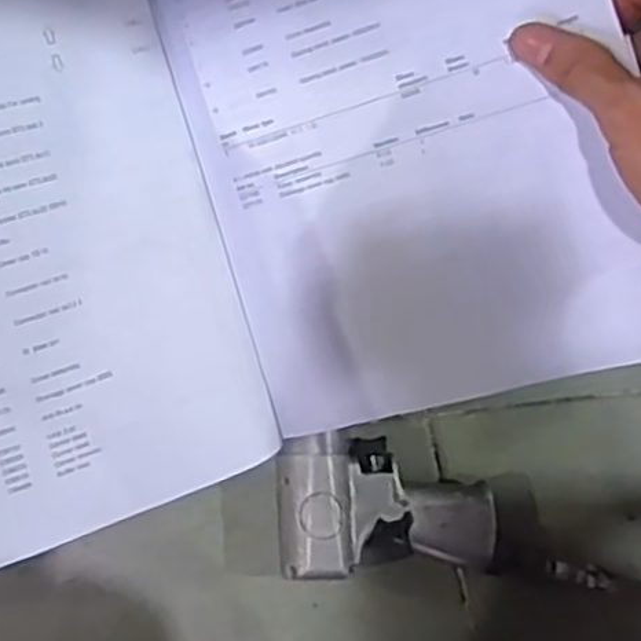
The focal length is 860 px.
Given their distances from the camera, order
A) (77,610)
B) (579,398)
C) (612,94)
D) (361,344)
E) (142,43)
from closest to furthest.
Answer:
(612,94) < (142,43) < (361,344) < (77,610) < (579,398)

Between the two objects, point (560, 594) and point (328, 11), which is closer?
point (328, 11)

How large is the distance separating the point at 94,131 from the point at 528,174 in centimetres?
19.0

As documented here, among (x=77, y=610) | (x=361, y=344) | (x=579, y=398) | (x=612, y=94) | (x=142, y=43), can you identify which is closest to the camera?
(x=612, y=94)

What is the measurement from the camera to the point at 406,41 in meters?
0.383

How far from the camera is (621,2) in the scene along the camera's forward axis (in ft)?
1.158

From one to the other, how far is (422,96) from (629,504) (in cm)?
38.2

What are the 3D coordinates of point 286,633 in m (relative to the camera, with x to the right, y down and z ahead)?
(-0.026, 0.206, 0.597)

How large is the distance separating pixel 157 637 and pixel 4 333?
0.318 meters

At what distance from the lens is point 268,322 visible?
41.6 centimetres

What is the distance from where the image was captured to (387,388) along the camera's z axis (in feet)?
1.360

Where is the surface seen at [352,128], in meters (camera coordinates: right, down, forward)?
(0.014, -0.088, 0.392)

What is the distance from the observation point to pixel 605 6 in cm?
35.3

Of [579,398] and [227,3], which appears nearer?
[227,3]

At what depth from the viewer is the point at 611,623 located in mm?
612

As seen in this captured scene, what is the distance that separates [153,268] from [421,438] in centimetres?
31.8

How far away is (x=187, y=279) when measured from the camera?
0.381 meters

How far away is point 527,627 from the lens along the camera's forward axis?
0.612 m

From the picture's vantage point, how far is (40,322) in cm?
34.2

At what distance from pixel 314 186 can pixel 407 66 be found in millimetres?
68

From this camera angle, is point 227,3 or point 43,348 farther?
point 227,3

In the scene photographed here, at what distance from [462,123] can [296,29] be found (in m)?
0.086

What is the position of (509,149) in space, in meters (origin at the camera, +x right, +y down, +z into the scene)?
(0.081, -0.076, 0.387)
